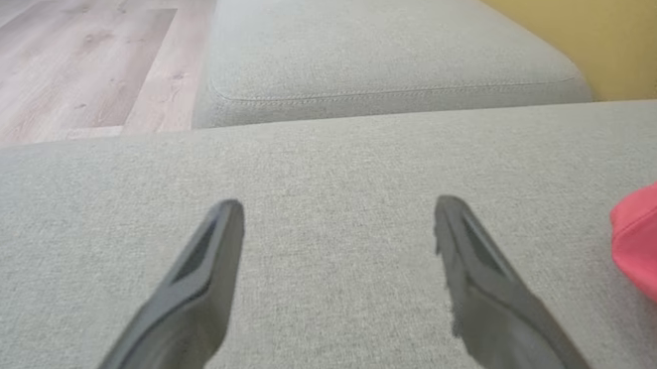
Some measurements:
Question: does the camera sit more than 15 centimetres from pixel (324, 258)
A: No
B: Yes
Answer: B: Yes

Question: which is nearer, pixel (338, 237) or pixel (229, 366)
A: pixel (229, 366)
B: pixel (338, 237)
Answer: A: pixel (229, 366)

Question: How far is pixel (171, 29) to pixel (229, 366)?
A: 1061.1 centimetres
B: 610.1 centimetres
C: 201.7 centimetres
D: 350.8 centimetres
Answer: C: 201.7 centimetres

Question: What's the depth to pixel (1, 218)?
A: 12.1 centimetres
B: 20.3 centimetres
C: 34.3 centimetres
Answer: C: 34.3 centimetres

